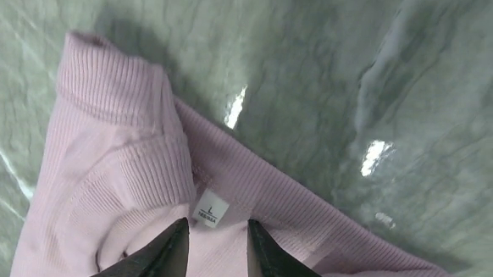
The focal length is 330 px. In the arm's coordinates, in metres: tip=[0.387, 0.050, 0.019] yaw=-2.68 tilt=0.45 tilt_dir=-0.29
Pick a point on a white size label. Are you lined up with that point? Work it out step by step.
White size label: at (211, 210)
Spot straight below the gripper: (221, 221)
Error right in the image ≈ -0.004 m
Error up in the image ≈ 0.005 m
Image right, in the arm's axes = (cos(yaw), sin(yaw)) = (cos(-2.68), sin(-2.68)) = (-0.895, -0.445)
Image up, in the arm's axes = (-sin(yaw), cos(yaw)) = (0.445, -0.895)
Move = error right * image right + error up * image up = -0.004 * (-0.895, -0.445) + 0.005 * (0.445, -0.895) = (0.006, -0.003) m
Goal = tip + move = (0.387, 0.050) + (0.006, -0.003) = (0.393, 0.047) m
Length of the move = sqrt(0.006^2 + (-0.003)^2) = 0.007 m
Lined up (within 0.02 m)? 0.007 < 0.02, so yes
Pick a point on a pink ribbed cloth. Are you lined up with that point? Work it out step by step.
Pink ribbed cloth: at (120, 155)
Spot straight below the gripper: (221, 221)
Error right in the image ≈ -0.032 m
Error up in the image ≈ 0.038 m
Image right, in the arm's axes = (cos(yaw), sin(yaw)) = (cos(-2.68), sin(-2.68)) = (-0.895, -0.445)
Image up, in the arm's axes = (-sin(yaw), cos(yaw)) = (0.445, -0.895)
Move = error right * image right + error up * image up = -0.032 * (-0.895, -0.445) + 0.038 * (0.445, -0.895) = (0.046, -0.020) m
Goal = tip + move = (0.387, 0.050) + (0.046, -0.020) = (0.433, 0.030) m
Length of the move = sqrt(0.046^2 + (-0.020)^2) = 0.050 m
Lined up (within 0.02 m)? 0.050 >= 0.02, so no
